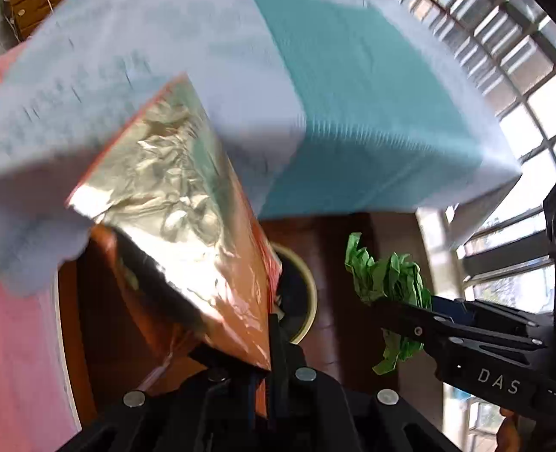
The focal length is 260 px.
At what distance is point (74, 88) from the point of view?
123 millimetres

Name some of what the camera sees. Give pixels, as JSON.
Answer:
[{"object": "barred window", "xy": [521, 73]}]

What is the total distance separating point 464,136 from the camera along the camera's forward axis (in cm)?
22.7

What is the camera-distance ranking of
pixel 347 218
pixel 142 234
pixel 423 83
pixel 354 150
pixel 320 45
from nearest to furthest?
pixel 142 234, pixel 354 150, pixel 320 45, pixel 423 83, pixel 347 218

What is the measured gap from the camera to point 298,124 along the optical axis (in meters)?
0.154

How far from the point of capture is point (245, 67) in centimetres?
16.2

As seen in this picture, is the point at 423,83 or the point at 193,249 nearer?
the point at 193,249

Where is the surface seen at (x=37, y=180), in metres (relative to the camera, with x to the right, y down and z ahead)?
(-0.144, -0.034, 0.110)

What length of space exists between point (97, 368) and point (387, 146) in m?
0.859

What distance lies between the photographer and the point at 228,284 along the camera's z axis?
3.11 inches

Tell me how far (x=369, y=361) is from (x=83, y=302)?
0.961 metres

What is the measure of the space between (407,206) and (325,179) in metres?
0.159

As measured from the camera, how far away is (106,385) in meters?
0.551

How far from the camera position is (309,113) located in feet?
0.525

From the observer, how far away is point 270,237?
0.843 m

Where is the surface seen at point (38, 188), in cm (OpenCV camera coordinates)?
(-15.0, -3.0, 11.5)

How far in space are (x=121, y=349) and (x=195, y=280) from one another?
0.766 metres

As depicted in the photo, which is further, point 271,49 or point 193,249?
point 271,49
